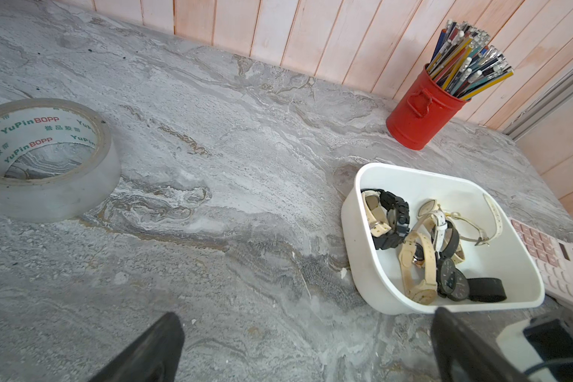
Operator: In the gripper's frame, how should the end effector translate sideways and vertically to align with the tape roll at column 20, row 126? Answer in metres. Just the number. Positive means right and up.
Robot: (-0.255, 0.025)
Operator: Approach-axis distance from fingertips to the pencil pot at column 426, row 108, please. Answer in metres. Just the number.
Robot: 0.358
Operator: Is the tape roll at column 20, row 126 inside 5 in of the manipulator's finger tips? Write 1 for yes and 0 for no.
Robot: 0
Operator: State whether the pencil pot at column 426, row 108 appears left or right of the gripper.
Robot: right
